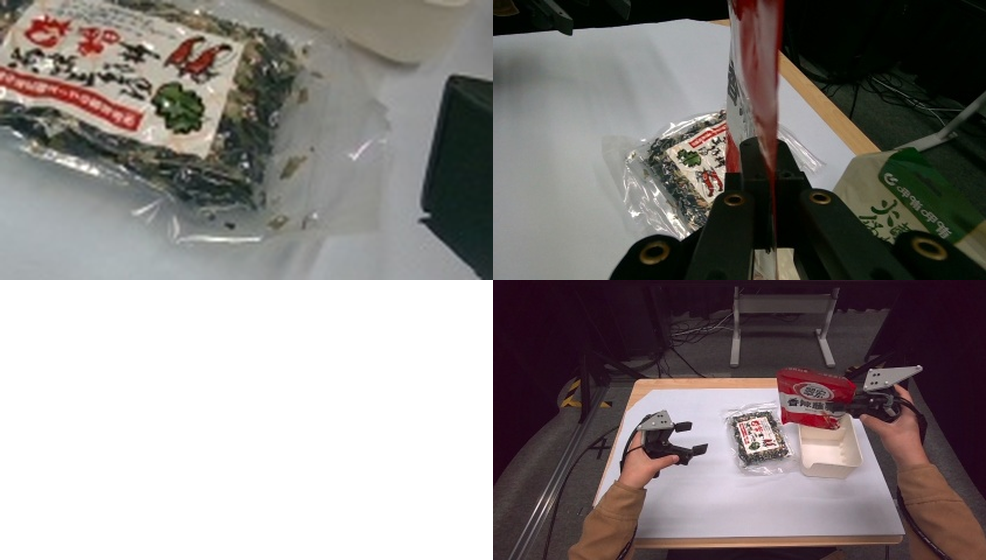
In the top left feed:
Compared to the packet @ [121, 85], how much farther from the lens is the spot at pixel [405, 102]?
Approximately 75 millimetres
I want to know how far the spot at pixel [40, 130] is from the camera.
Approximately 262 millimetres
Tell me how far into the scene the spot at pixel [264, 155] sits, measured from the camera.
Approximately 294 millimetres
